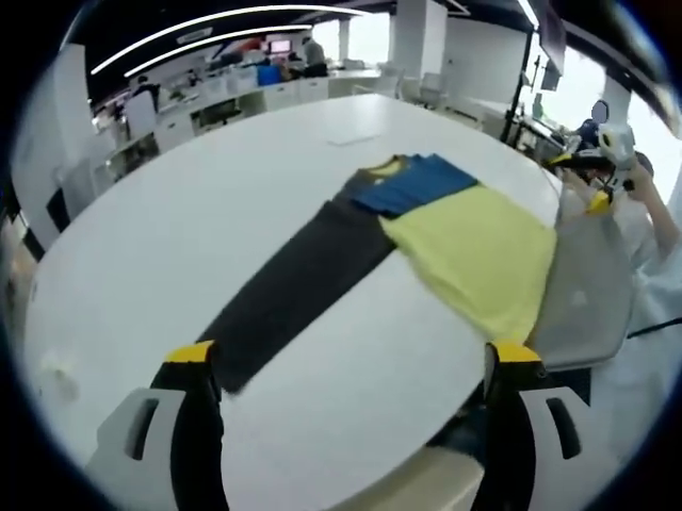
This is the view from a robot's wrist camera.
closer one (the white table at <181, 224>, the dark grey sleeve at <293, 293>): the dark grey sleeve
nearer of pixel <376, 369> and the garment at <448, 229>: pixel <376, 369>
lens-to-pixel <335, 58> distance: 418 centimeters
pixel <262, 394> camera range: 19 centimeters
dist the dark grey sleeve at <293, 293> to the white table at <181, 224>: 31 centimeters
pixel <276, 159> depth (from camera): 53 centimeters
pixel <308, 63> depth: 347 centimeters
